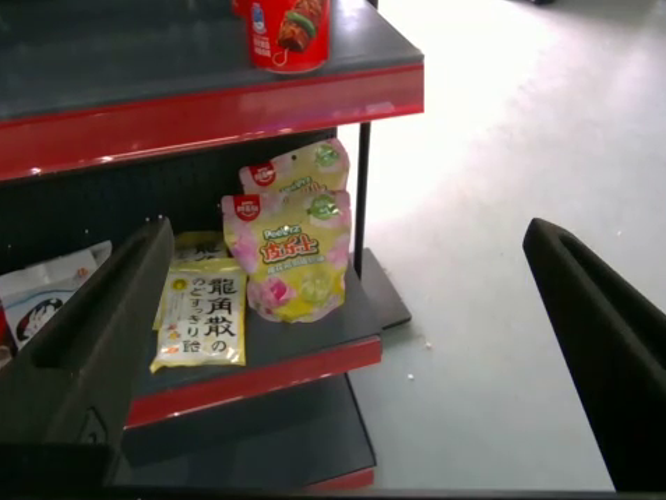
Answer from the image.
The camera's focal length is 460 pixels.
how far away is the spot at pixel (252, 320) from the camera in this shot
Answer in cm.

Around 71.7 cm

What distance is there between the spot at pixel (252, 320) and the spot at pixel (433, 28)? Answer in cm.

Around 272.6 cm

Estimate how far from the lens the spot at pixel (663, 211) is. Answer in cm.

Around 183.6 cm

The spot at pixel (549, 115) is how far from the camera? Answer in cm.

Around 225.2 cm

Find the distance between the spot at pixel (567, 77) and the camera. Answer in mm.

Around 2497 mm

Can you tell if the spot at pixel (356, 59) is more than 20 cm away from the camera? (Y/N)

Y

